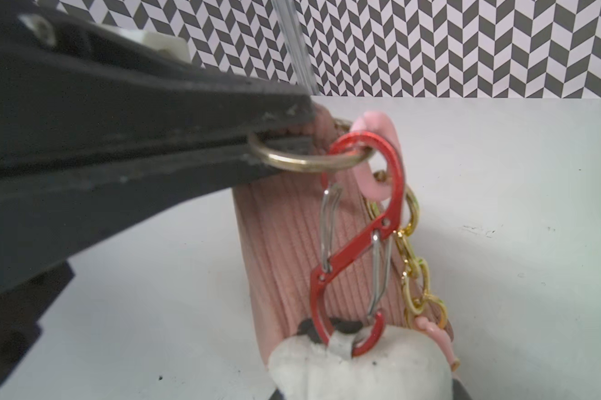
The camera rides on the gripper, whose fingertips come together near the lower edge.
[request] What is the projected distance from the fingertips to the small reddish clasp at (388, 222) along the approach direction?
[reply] ~0.014 m
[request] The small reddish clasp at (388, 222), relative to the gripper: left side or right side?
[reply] right
